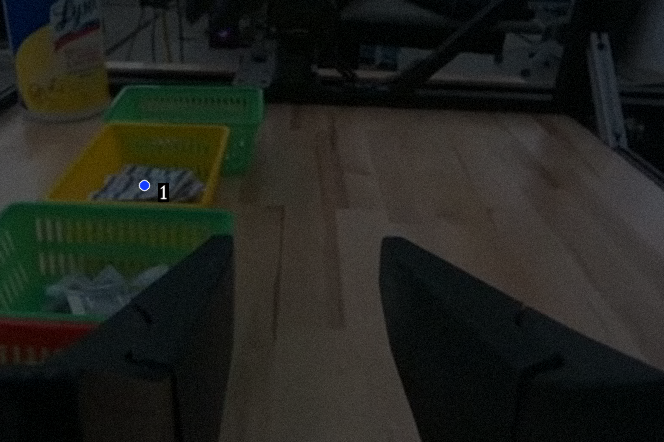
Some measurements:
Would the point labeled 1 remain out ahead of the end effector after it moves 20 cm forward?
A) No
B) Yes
B
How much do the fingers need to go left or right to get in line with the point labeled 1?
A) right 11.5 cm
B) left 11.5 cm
B
